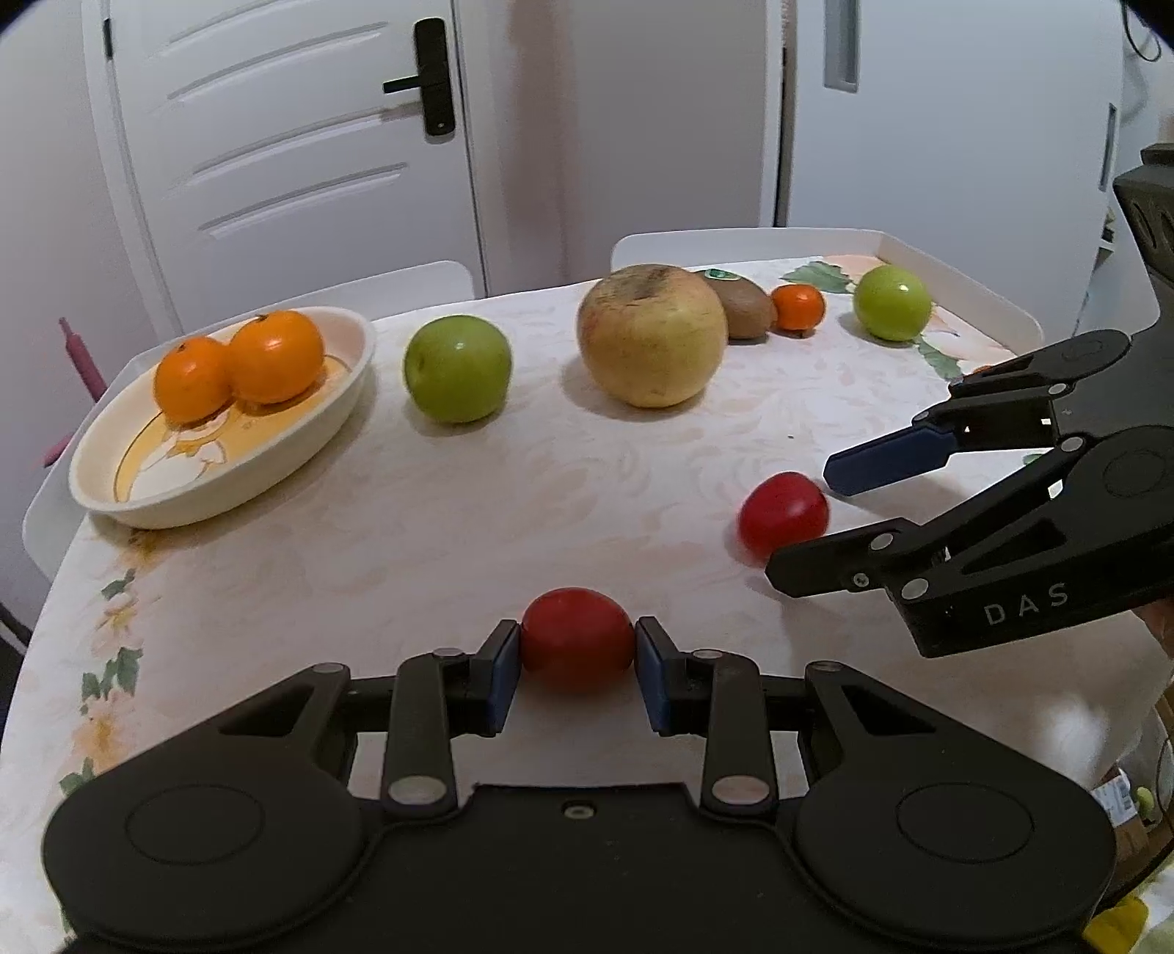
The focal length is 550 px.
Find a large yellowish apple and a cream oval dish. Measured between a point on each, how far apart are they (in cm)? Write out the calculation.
Large yellowish apple: pixel (654, 332), depth ≈ 22.7 cm
Cream oval dish: pixel (140, 472), depth ≈ 24.5 cm
Gap in the image plane ≈ 29.5 cm
Depth gap = 24.5 − 22.7 = 1.8 cm
Straight-line distance = √(gap in the image plane² + depth gap²) = √(29.5² + 1.8²) = 29.6 cm
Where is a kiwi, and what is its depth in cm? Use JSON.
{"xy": [748, 306], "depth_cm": 30.1}
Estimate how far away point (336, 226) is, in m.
1.00
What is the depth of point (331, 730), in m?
0.08
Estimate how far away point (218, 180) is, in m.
0.82
